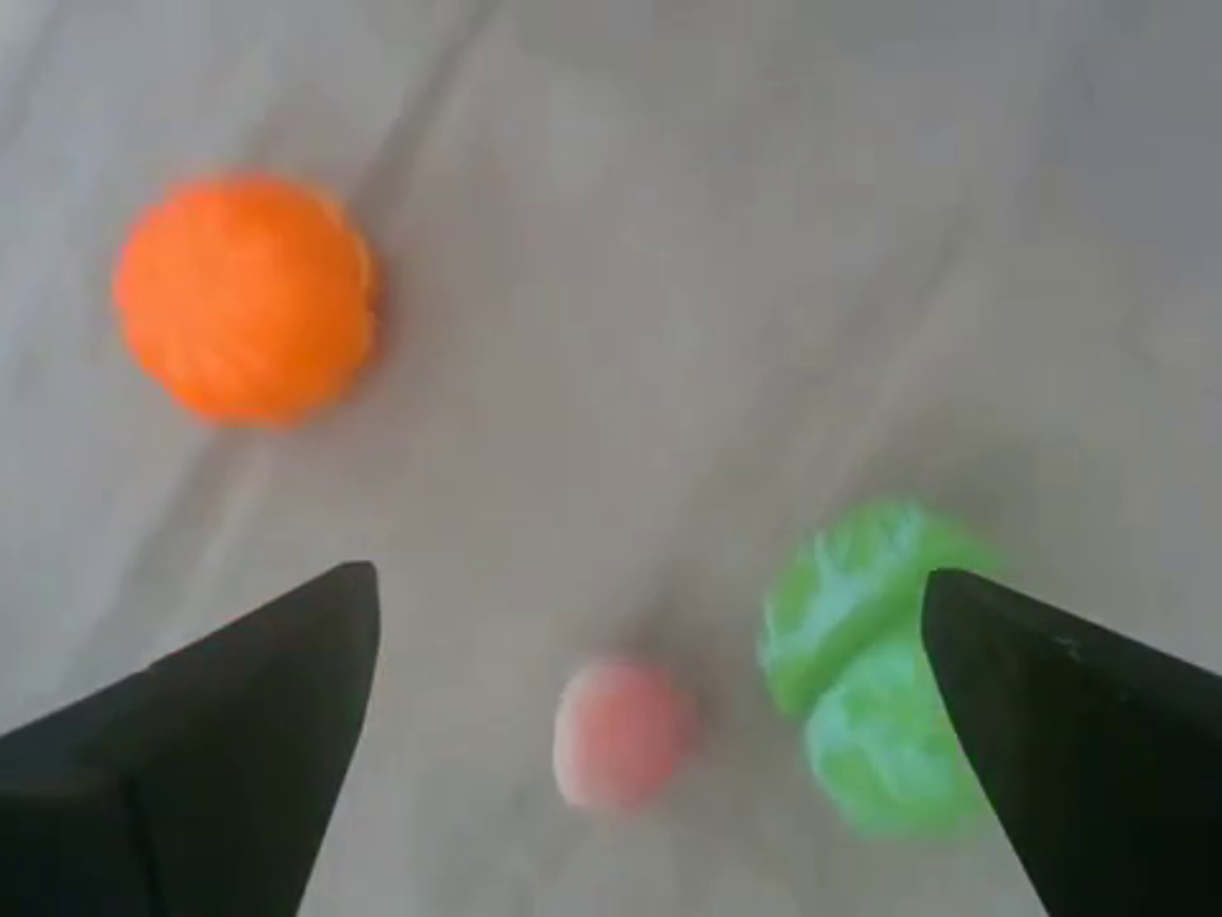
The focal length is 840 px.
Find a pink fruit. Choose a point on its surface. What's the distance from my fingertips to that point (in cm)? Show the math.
Where the fingertips would meet: pixel (669, 600), depth ≈ 10.9 cm
Pink fruit: pixel (627, 724), depth ≈ 16.5 cm
Ahead = object depth - fingertip depth = 16.5 - 10.9 = 5.6 cm
Right of the fingertips ≈ -0.3 cm
Down from the fingertips ≈ 3.4 cm
Total distance = sqrt(ahead^2 + right^2 + down^2) = sqrt(5.6^2 + (-0.3)^2 + 3.4^2) = 6.6 cm
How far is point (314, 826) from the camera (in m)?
0.083
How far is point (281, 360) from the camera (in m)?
0.163
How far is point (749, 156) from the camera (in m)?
0.177
